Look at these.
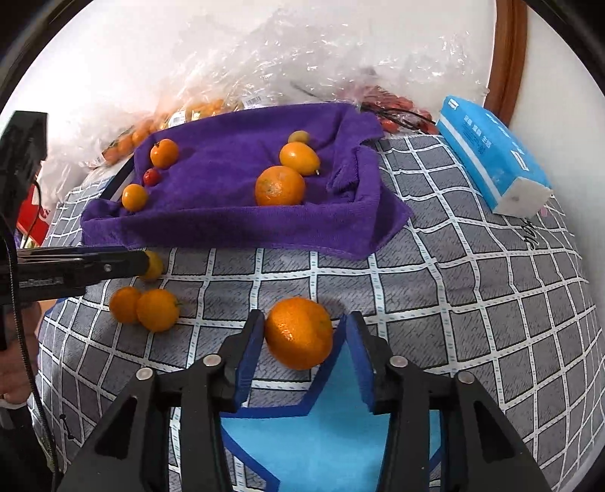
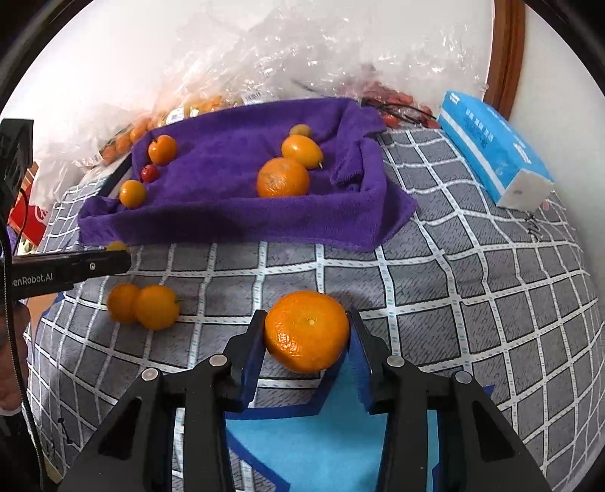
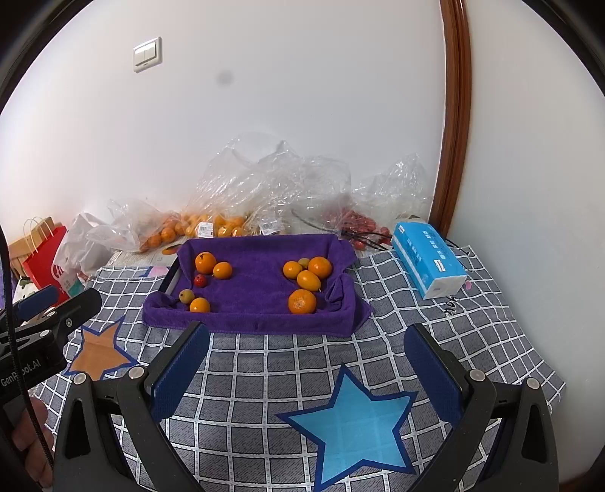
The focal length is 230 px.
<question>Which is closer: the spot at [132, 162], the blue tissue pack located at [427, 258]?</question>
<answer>blue tissue pack located at [427, 258]</answer>
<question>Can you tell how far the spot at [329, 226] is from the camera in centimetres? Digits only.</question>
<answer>48.2</answer>
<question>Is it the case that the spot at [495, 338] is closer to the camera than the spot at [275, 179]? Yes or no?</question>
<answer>yes</answer>
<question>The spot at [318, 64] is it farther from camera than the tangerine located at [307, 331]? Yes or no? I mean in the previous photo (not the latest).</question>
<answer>yes</answer>
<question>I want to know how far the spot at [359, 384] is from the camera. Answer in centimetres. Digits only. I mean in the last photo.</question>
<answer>26.1</answer>
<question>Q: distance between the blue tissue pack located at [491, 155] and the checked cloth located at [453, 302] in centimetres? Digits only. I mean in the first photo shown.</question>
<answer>15.5</answer>
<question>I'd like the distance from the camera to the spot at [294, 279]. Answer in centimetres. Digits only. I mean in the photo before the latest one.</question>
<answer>15.4</answer>
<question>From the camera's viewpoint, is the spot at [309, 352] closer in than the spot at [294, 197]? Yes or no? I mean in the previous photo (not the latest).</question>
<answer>yes</answer>
